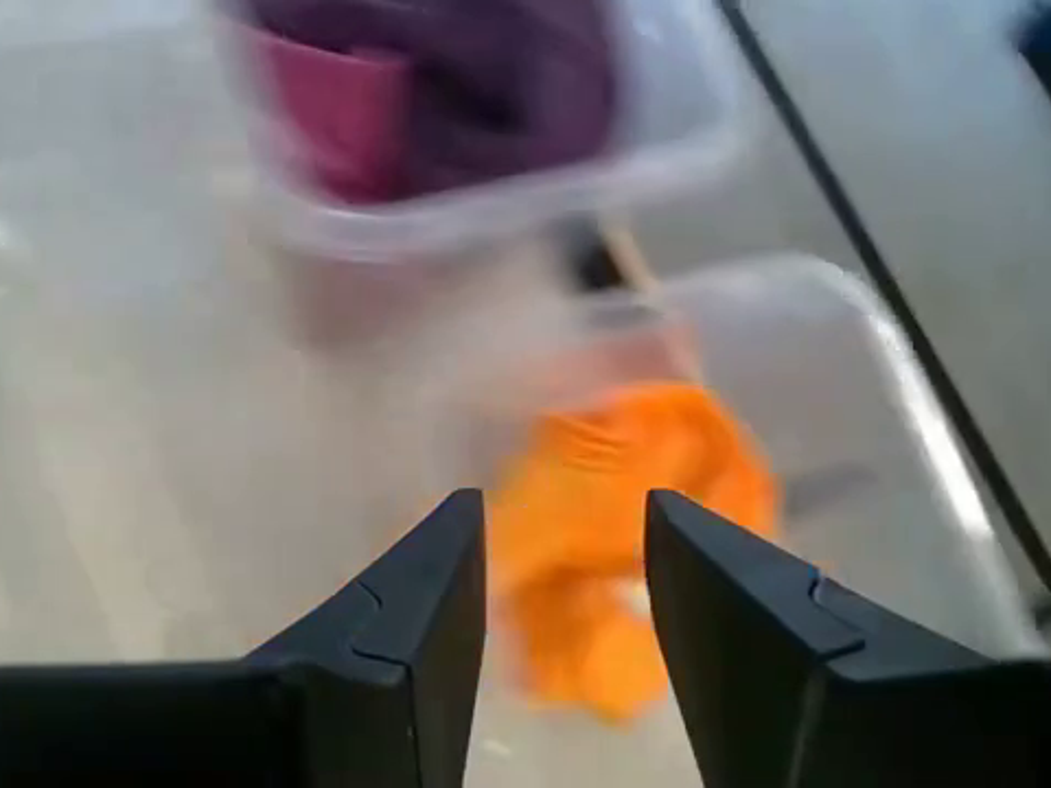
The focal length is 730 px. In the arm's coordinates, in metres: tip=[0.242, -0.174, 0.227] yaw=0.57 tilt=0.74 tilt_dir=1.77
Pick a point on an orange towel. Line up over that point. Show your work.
Orange towel: pixel (614, 526)
Where the gripper would land: (363, 600)
Gap right in the image: about 0.082 m
Gap up in the image: about 0.025 m
Image right, in the arm's axes = (cos(yaw), sin(yaw)) = (cos(0.57), sin(0.57)) = (0.842, 0.540)
Image up, in the arm's axes = (-sin(yaw), cos(yaw)) = (-0.540, 0.842)
Move = gap right * image right + gap up * image up = 0.082 * (0.842, 0.540) + 0.025 * (-0.540, 0.842) = (0.056, 0.065) m
New position = tip + move = (0.242, -0.174) + (0.056, 0.065) = (0.298, -0.109) m
Distance to move = sqrt(0.056^2 + 0.065^2) = 0.086 m
Lined up to begin with (within 0.02 m)? 0.086 >= 0.02, so no
